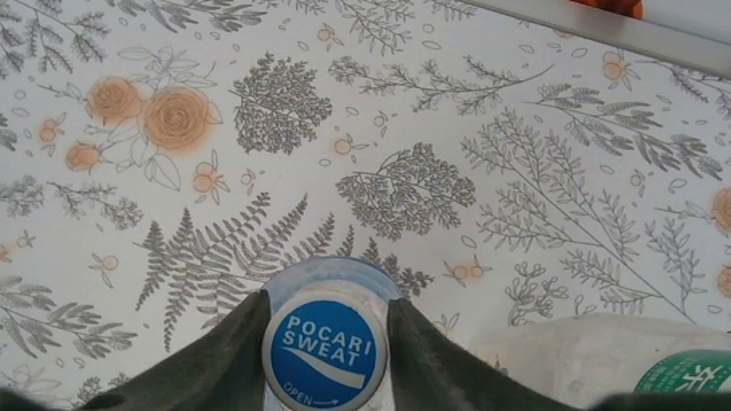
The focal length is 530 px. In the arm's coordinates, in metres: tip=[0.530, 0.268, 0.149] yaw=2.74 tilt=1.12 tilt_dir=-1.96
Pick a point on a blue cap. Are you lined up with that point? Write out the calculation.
Blue cap: pixel (324, 356)
Spot straight below the gripper: (328, 307)
Error right in the picture ≈ 0.000 m
Error up in the picture ≈ -0.015 m
Picture right, in the arm's axes = (cos(yaw), sin(yaw)) = (cos(2.74), sin(2.74)) = (-0.920, 0.391)
Picture up, in the arm's axes = (-sin(yaw), cos(yaw)) = (-0.391, -0.920)
Move = error right × picture right + error up × picture up = 0.000 × (-0.920, 0.391) + (-0.015) × (-0.391, -0.920) = (0.006, 0.014) m
Target = tip + move = (0.530, 0.268) + (0.006, 0.014) = (0.536, 0.282) m
Distance to move = √(0.006² + 0.014²) = 0.015 m
Lined up (within 0.02 m)? 0.015 < 0.02, so yes
